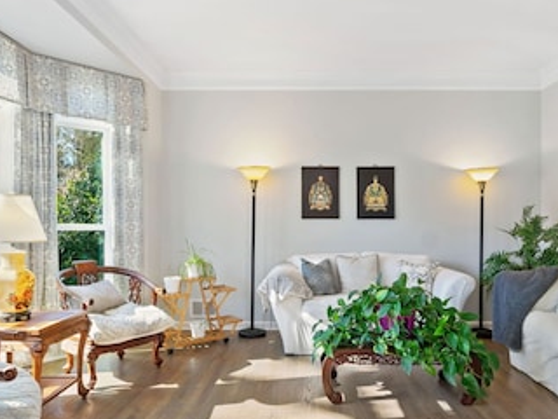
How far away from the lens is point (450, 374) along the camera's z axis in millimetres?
3128

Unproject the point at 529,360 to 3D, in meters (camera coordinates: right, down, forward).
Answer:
(1.91, 1.15, 3.97)

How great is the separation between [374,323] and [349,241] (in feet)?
8.08

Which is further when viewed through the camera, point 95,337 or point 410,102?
point 410,102

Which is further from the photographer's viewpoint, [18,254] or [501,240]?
[501,240]

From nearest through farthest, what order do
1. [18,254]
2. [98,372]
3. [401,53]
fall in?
[18,254], [98,372], [401,53]

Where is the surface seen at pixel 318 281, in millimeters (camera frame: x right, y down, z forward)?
(384, 690, 5086)

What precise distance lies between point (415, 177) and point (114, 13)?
337 centimetres

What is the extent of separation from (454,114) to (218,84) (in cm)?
260

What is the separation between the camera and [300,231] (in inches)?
231

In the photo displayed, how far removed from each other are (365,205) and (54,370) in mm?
3366

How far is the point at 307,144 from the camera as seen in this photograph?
589 centimetres

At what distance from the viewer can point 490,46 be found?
494 centimetres

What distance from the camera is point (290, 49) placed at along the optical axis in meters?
5.17

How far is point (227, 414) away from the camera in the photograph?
3.31 m

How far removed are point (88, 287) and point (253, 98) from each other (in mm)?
2741

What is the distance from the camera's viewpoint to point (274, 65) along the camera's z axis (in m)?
5.67

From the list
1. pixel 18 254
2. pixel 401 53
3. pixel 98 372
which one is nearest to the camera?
pixel 18 254

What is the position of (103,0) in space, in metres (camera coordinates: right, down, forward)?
(-1.28, -1.54, 4.09)

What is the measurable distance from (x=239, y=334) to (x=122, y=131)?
7.59 feet

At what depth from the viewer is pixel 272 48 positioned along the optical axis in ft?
16.8

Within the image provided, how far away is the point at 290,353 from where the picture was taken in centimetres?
476

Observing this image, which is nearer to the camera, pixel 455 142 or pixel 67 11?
pixel 67 11
